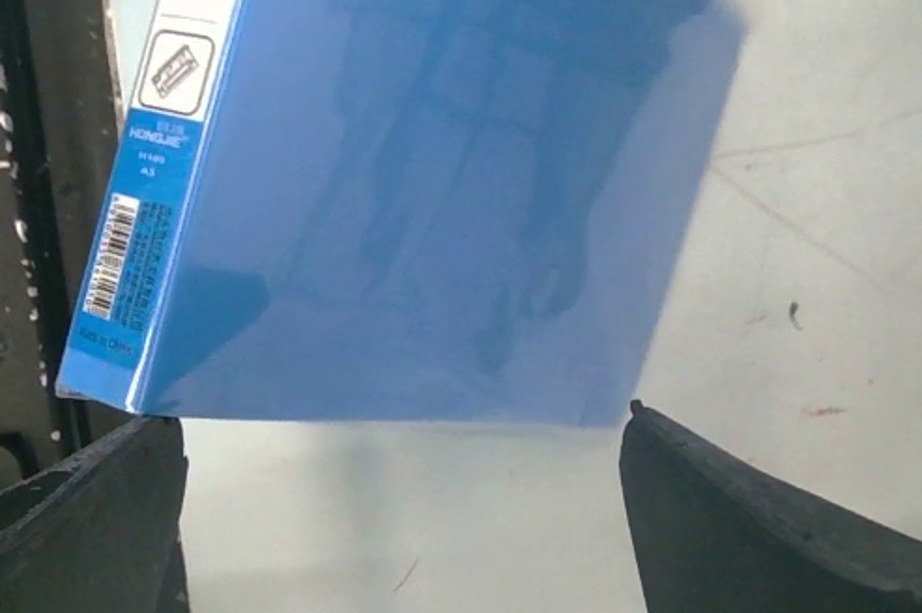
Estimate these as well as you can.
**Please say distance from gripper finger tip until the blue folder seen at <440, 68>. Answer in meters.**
0.07

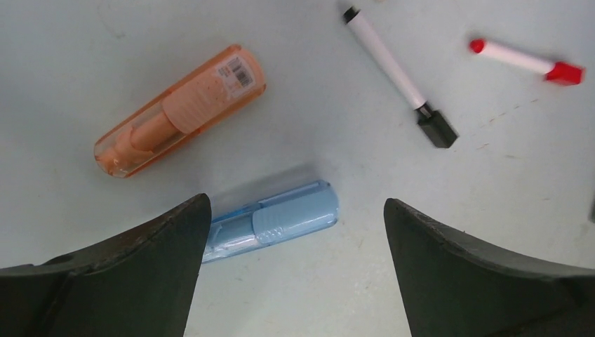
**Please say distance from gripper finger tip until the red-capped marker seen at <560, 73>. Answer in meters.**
0.22

